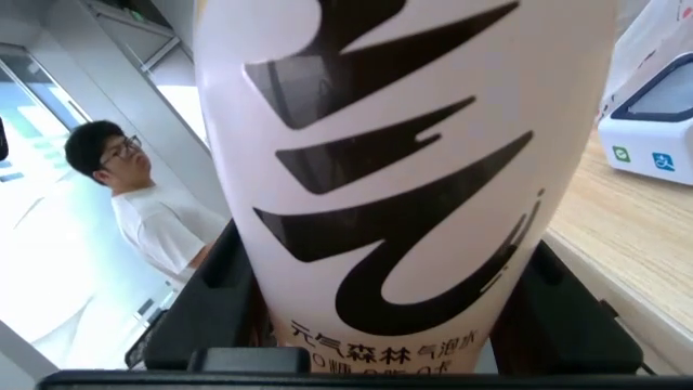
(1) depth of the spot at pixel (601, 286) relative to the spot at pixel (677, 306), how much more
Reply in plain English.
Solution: Roughly 0.054 meters.
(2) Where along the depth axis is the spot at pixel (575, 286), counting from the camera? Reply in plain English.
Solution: Close to 0.081 meters.
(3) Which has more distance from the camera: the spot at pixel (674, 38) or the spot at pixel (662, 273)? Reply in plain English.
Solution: The spot at pixel (674, 38), by depth.
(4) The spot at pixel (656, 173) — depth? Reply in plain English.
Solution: It's about 0.327 meters away.
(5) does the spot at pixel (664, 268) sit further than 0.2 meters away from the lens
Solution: yes
